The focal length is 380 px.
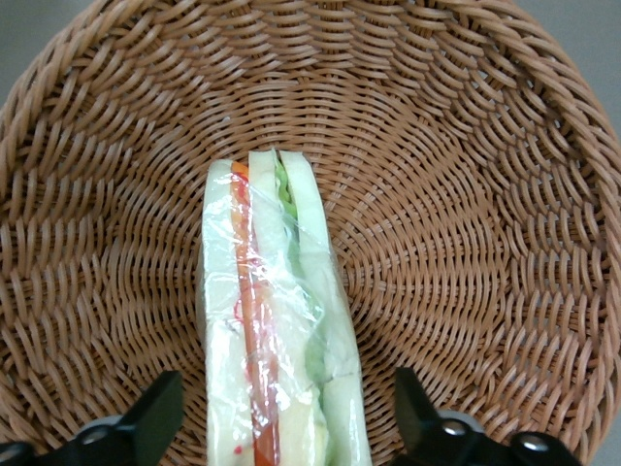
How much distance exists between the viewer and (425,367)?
0.215 m

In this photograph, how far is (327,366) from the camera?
0.487 feet

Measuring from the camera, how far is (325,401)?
0.145m

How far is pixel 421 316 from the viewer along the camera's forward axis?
21.9 cm

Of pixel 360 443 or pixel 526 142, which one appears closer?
pixel 360 443

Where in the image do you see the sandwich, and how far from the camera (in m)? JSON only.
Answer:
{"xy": [277, 320], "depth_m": 0.149}

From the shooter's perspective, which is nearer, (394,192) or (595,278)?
(595,278)

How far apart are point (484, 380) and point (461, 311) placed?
3.8 centimetres

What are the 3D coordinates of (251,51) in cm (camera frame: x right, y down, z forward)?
(-3.0, -9.0, 18.1)

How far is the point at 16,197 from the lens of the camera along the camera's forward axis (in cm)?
16.8

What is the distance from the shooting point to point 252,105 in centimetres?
19.8

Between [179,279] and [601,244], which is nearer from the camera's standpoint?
[601,244]

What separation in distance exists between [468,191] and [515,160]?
0.029 meters

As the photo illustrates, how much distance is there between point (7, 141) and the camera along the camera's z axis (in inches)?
6.23

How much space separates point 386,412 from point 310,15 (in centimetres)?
21.4

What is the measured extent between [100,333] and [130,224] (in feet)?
0.205

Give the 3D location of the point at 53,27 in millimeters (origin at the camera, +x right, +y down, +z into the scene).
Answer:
(-144, -117, 209)

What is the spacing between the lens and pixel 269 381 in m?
0.142
